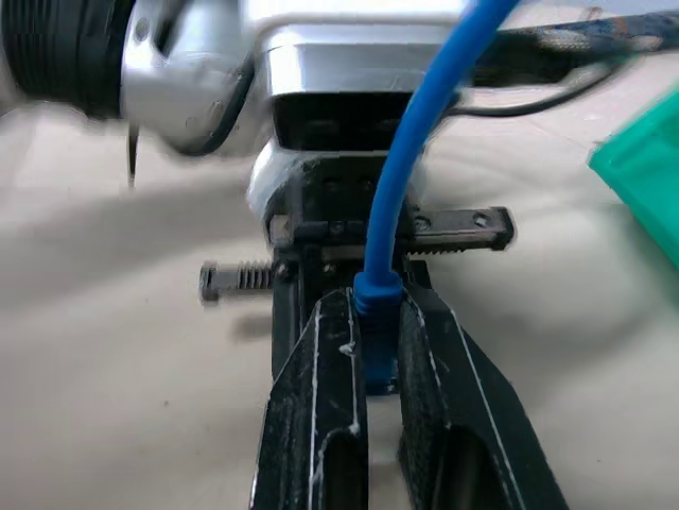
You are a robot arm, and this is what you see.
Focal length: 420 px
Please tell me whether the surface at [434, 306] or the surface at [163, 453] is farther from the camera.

The surface at [163, 453].

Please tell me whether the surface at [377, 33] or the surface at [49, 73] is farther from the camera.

The surface at [49, 73].

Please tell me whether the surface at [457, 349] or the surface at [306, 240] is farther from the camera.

The surface at [306, 240].

